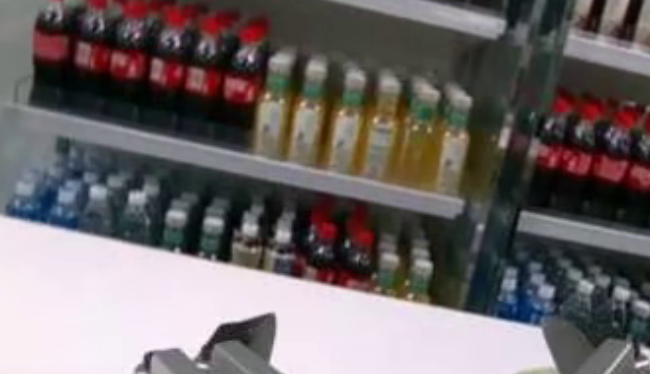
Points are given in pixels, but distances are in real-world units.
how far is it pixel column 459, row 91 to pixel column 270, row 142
Best guess: 0.40 metres.
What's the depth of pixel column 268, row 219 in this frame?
I'd estimate 1.42 metres.
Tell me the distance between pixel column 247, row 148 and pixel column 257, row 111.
Around 0.08 metres, point to point.
